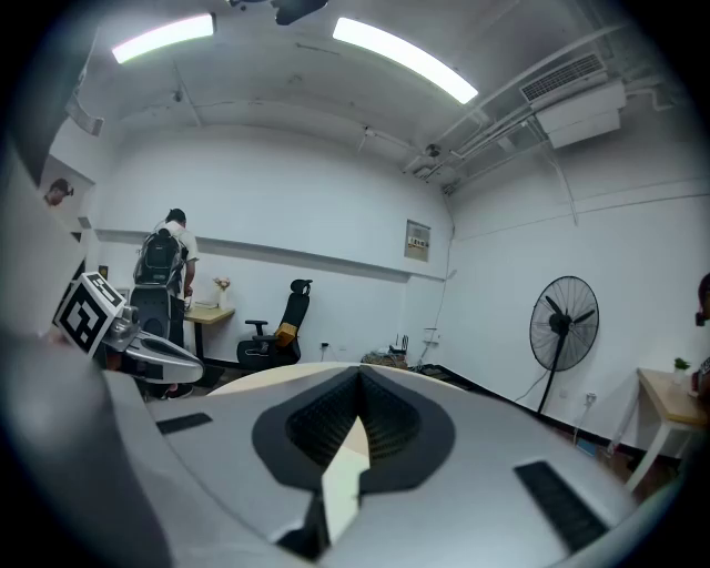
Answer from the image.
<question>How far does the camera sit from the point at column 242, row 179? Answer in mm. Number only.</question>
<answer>1555</answer>
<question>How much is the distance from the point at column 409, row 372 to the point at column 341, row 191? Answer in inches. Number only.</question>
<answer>80.2</answer>
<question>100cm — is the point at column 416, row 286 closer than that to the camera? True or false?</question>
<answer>false</answer>
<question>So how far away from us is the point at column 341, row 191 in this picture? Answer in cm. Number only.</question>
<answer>193.7</answer>
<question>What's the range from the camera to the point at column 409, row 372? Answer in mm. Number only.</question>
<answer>773</answer>
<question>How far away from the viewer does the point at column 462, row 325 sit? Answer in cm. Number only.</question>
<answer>210.2</answer>
